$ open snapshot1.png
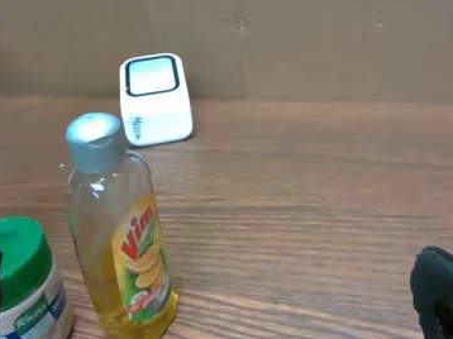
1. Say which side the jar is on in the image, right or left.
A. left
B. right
A
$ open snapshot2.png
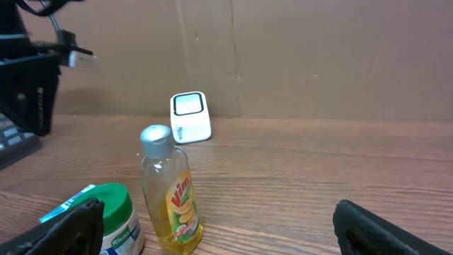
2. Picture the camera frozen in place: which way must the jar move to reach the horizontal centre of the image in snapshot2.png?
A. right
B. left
A
